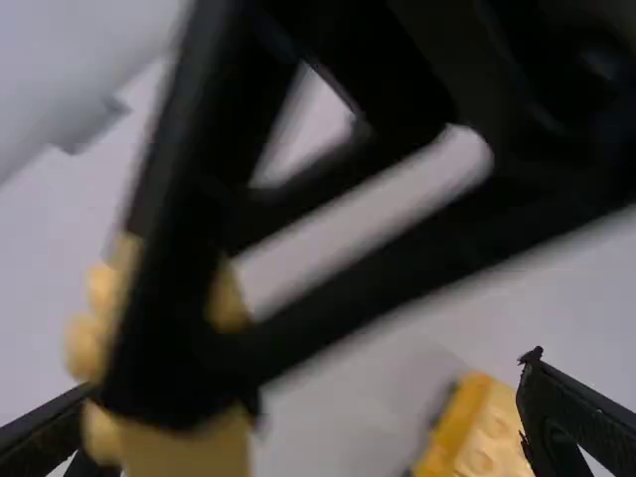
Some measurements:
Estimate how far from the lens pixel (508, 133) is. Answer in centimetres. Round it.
In camera coordinates, pixel (508, 133) has a depth of 6 cm.
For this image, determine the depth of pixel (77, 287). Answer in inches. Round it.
Pixel (77, 287) appears at a camera distance of 11 in.
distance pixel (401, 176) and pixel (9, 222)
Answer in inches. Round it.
The direct distance between pixel (401, 176) and pixel (9, 222) works out to 12 in.
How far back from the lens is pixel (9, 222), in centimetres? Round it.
The distance between the lens and pixel (9, 222) is 30 cm.
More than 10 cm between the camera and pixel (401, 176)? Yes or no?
Yes
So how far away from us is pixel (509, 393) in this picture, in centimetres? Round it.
The depth of pixel (509, 393) is 18 cm.
